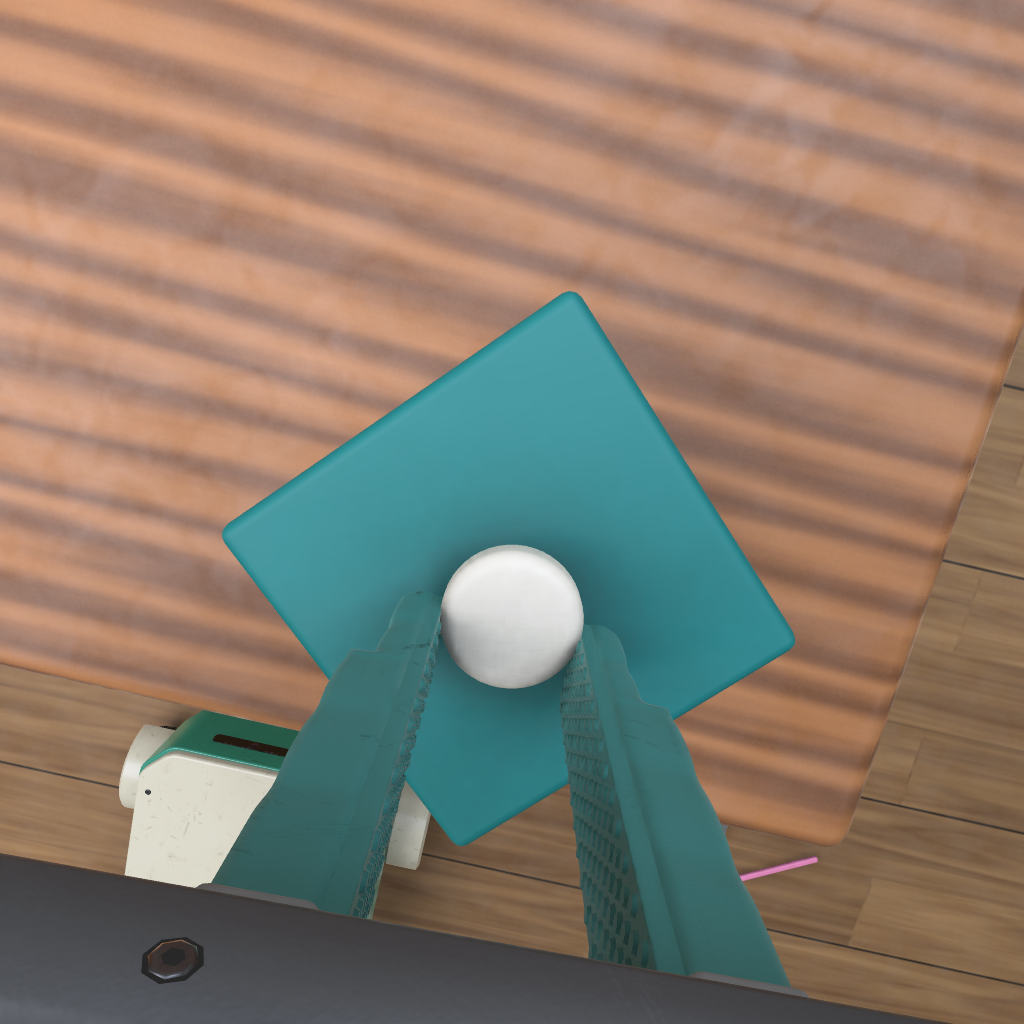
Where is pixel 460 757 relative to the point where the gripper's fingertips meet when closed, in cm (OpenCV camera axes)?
(-1.3, 3.5, 2.2)

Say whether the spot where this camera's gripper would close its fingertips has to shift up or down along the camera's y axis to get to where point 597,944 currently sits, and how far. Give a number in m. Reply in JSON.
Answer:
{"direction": "down", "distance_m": 0.028}

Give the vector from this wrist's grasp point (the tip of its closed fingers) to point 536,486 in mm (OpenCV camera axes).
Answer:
(9, -44, 6)

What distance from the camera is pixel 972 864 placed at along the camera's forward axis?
1316mm

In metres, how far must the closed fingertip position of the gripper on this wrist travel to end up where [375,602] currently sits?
0.040

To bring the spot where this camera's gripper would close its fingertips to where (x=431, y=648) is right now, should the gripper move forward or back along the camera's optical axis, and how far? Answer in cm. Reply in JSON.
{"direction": "back", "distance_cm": 3.5}

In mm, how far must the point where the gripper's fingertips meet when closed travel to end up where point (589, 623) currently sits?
28

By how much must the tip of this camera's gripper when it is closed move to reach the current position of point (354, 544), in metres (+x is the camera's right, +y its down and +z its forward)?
(-0.041, -0.028, 0.009)

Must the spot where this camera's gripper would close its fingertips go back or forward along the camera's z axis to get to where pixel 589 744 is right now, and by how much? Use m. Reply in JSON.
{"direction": "back", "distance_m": 0.055}

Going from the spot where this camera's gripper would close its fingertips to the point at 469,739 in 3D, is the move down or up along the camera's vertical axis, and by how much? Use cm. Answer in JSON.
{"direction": "down", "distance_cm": 2.9}

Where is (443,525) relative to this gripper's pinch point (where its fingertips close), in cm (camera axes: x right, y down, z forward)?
(-1.7, -3.3, 0.8)

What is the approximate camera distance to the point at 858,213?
419 millimetres

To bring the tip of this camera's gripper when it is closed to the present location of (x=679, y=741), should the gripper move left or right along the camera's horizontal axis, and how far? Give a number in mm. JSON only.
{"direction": "right", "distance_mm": 34}

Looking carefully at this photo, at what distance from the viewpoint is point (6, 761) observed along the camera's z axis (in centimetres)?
132.3

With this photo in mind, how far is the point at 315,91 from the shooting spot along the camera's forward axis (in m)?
0.414

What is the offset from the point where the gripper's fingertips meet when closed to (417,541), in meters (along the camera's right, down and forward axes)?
(-0.024, -0.029, 0.009)

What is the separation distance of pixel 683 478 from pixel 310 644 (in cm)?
11.5

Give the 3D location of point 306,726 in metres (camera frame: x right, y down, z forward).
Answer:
(-0.033, 0.034, 0.124)

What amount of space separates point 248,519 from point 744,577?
0.455 ft

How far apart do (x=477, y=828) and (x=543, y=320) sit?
149mm
